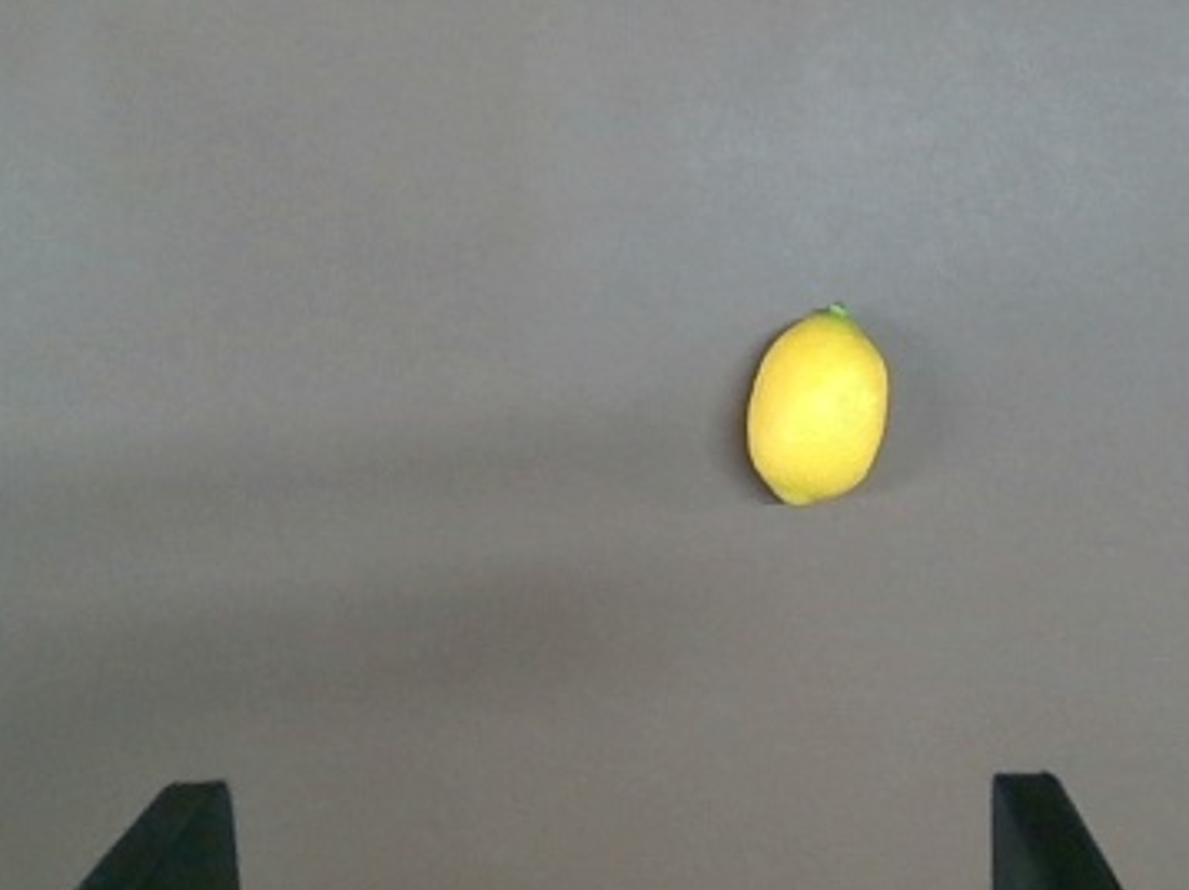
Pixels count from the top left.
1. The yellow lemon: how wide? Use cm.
6
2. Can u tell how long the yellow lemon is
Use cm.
8
